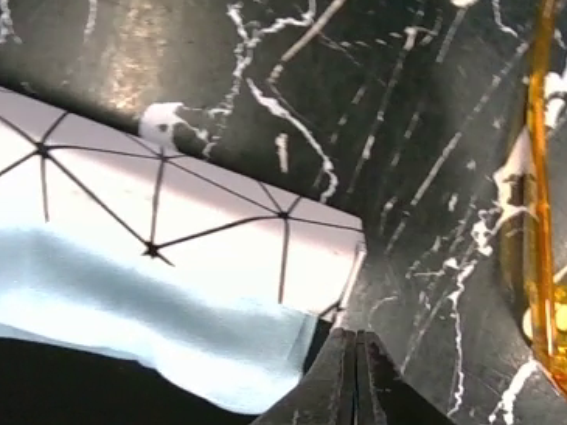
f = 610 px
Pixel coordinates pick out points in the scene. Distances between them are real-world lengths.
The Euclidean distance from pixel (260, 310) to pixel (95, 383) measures 5.9 centimeters.
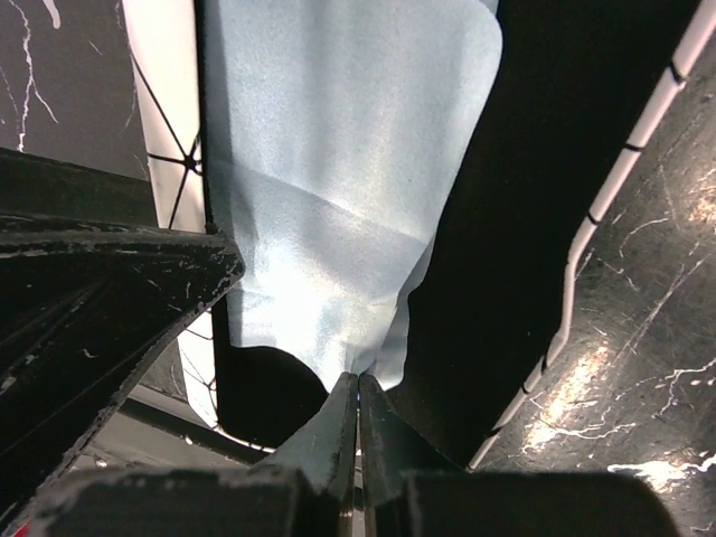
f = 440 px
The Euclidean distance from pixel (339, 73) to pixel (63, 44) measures 9.1 centimeters.
